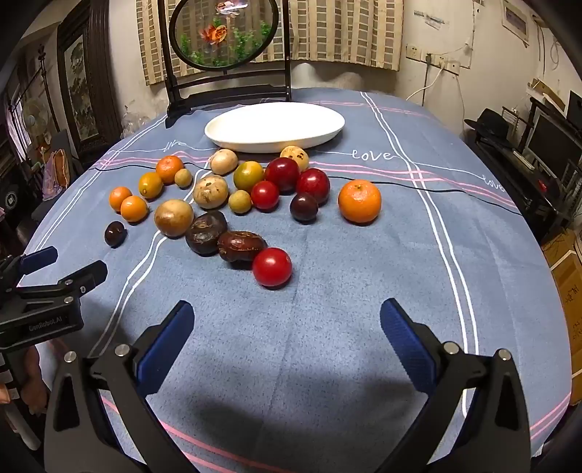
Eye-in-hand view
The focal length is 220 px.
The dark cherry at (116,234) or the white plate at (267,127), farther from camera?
The white plate
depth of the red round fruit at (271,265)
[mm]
169 mm
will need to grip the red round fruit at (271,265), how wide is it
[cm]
3.1 cm
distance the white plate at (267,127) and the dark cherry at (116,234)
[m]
0.337 m
